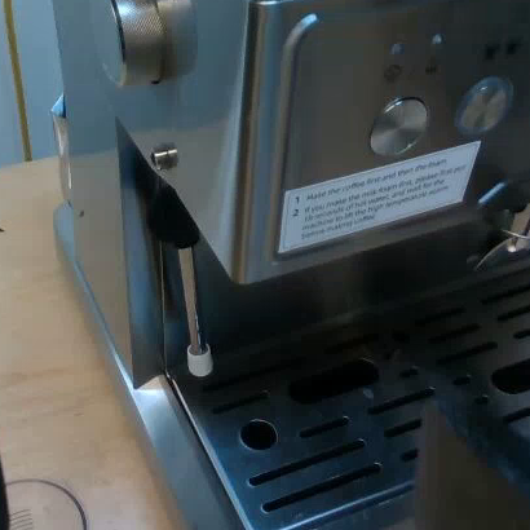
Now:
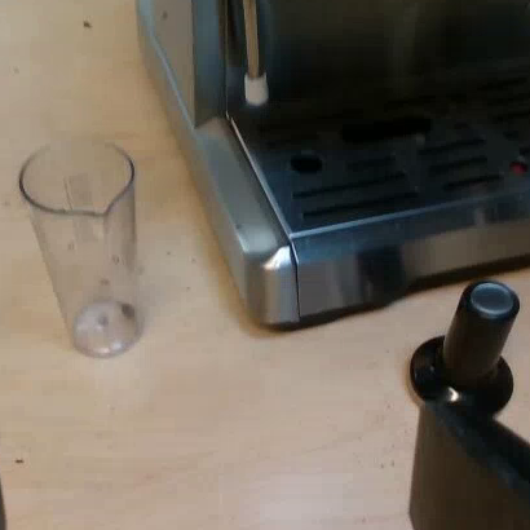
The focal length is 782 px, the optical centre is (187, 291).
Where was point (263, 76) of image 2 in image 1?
[206, 351]
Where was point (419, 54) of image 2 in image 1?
[357, 294]
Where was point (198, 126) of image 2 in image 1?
[137, 387]
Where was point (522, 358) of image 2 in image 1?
out of view
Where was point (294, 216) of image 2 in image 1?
[254, 510]
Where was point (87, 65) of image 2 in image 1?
[2, 281]
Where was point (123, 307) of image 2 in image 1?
out of view
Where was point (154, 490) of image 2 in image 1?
out of view
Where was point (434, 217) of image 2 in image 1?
[400, 498]
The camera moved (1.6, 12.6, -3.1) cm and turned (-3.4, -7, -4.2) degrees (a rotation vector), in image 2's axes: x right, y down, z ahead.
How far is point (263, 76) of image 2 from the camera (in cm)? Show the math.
In image 1: (206, 351)
Lens distortion: small
Without the rotation = (206, 351) rotated by (3.4, 7, 4.2) degrees = (299, 310)
Parallax in y = 310 − 76 = 234 px
Pixels from centre = 310 − 291 = 19 px
Depth = (focal length × move down − pixels from centre × move ahead) / parallax = (782 × 12.6 − 19 × (-3.1)) / 234 = (9853.2 − (-58.9)) / 234 = 9912.1 / 234 = 42.4 cm
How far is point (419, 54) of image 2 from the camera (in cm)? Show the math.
In image 1: (357, 294)
Lens distortion: small
Without the rotation = (357, 294) rotated by (3.4, 7, 4.2) degrees = (462, 263)
Parallax in y = 263 − 54 = 209 px
Pixels from centre = 263 − 291 = -28 px
Depth = (focal length × move down − pixels from centre × move ahead) / parallax = (782 × 12.6 − (-28) × (-3.1)) / 209 = (9853.2 − 86.8) / 209 = 9766.4 / 209 = 46.7 cm
